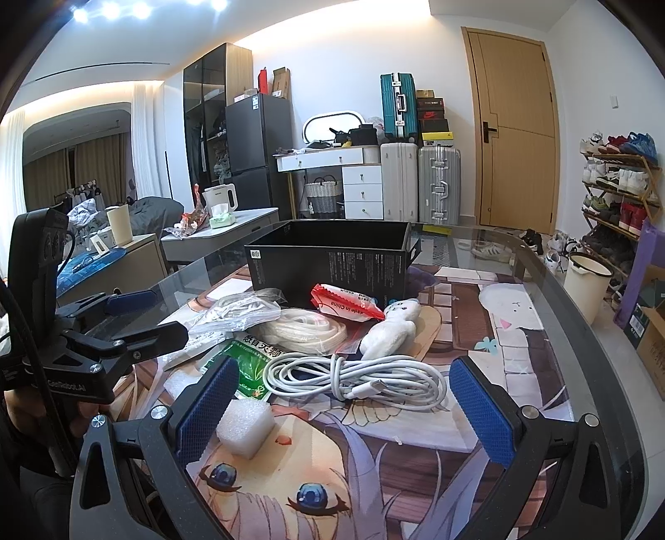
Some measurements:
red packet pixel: (347, 305)
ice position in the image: Not in frame.
